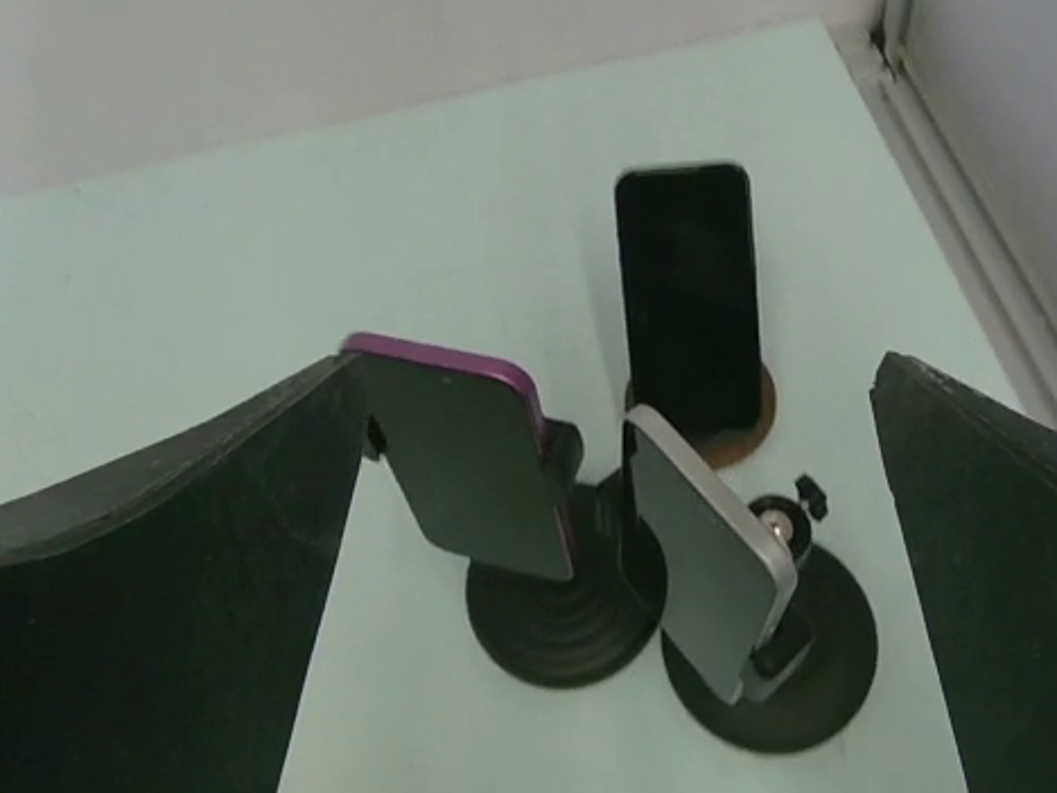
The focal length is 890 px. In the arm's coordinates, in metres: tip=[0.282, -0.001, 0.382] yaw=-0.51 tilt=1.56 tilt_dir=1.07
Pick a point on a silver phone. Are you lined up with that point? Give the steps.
Silver phone: at (732, 572)
Going straight down, the gripper lands at: (718, 759)
Error right in the picture: about 0.015 m
Error up in the picture: about 0.014 m
Picture right, in the arm's axes = (cos(yaw), sin(yaw)) = (cos(-0.51), sin(-0.51)) = (0.873, -0.488)
Picture up, in the arm's axes = (-sin(yaw), cos(yaw)) = (0.488, 0.873)
Move = error right * picture right + error up * picture up = 0.015 * (0.873, -0.488) + 0.014 * (0.488, 0.873) = (0.020, 0.005) m
New position = tip + move = (0.282, -0.001) + (0.020, 0.005) = (0.302, 0.004) m
Distance to move = sqrt(0.020^2 + 0.005^2) = 0.021 m
Lined up (within 0.02 m)? 0.021 >= 0.02, so no
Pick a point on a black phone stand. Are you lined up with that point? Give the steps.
Black phone stand: at (565, 633)
Going straight down, the gripper lands at: (718, 759)
Error right in the picture: about -0.076 m
Error up in the picture: about 0.057 m
Picture right, in the arm's axes = (cos(yaw), sin(yaw)) = (cos(-0.51), sin(-0.51)) = (0.873, -0.488)
Picture up, in the arm's axes = (-sin(yaw), cos(yaw)) = (0.488, 0.873)
Move = error right * picture right + error up * picture up = -0.076 * (0.873, -0.488) + 0.057 * (0.488, 0.873) = (-0.039, 0.087) m
New position = tip + move = (0.282, -0.001) + (-0.039, 0.087) = (0.243, 0.086) m
Distance to move = sqrt((-0.039)^2 + 0.087^2) = 0.095 m
Lined up (within 0.02 m)? 0.095 >= 0.02, so no
